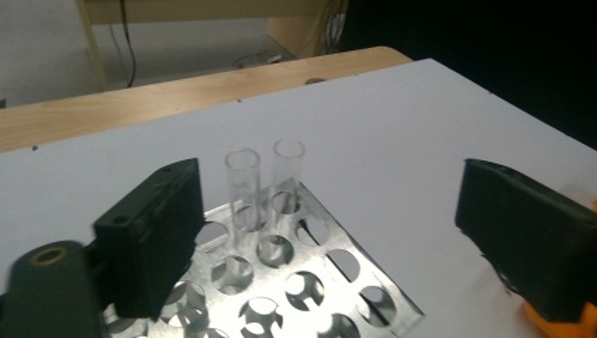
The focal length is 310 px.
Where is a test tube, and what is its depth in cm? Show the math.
Pixel: (242, 159)
Edge pixels: (230, 190), (259, 190)
Apparent span = 259 - 230 = 29 px
Physical span: about 1.4 cm
Distance = focal length * physical span / apparent span = 310 * 1.4 / 29 = 15.0 cm
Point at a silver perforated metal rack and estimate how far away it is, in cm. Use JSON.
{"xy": [280, 280], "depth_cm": 13.9}
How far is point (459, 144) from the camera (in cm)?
38.0
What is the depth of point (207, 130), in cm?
32.3
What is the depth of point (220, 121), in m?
0.336
